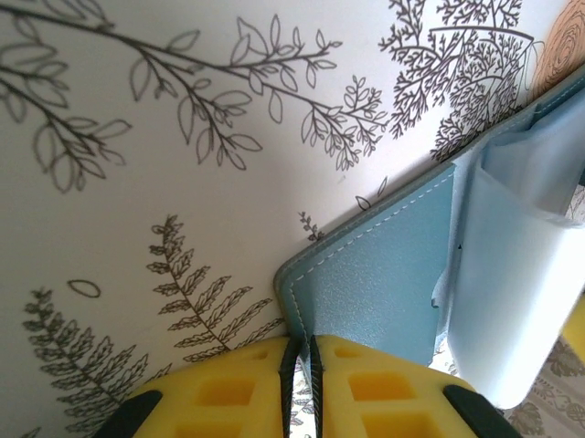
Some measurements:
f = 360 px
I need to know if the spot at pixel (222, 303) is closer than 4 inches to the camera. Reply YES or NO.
YES.

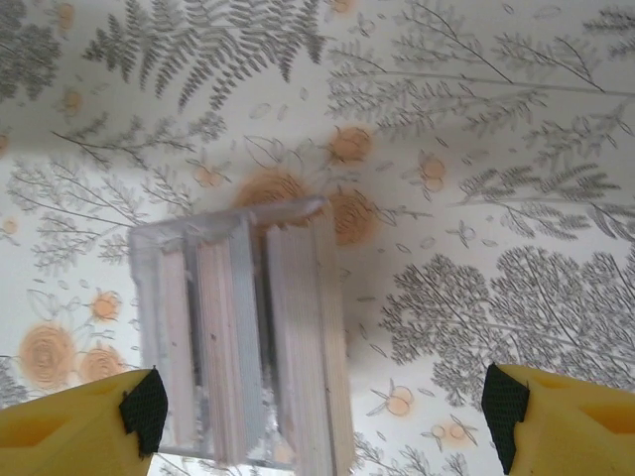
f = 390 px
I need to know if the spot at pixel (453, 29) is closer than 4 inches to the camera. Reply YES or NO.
NO.

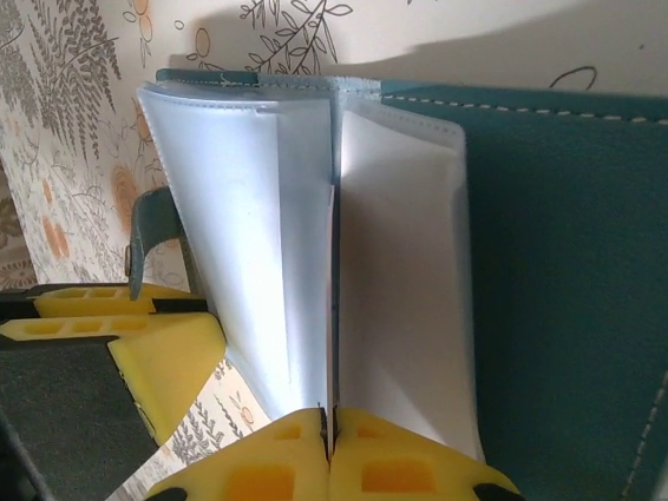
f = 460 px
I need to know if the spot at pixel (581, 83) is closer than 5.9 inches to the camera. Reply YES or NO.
YES.

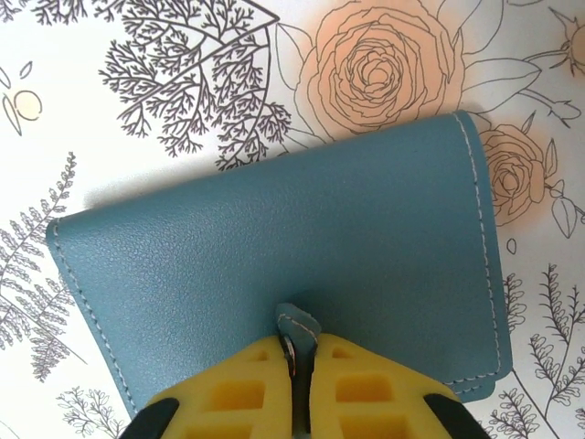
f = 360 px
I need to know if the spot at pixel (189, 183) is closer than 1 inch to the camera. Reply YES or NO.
NO.

